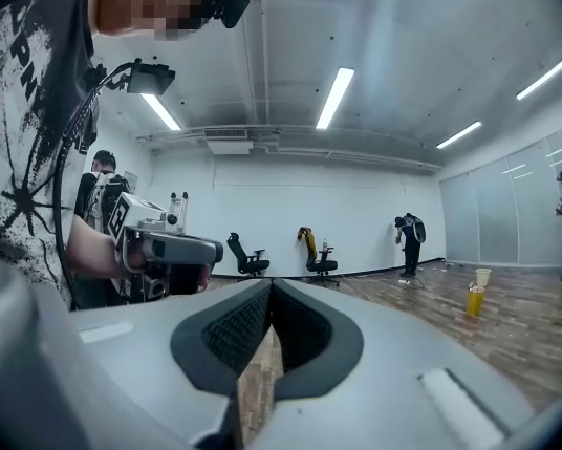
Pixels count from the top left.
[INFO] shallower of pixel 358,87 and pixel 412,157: pixel 358,87
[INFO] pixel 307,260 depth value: 3.7 m
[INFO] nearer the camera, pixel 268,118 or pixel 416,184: pixel 268,118
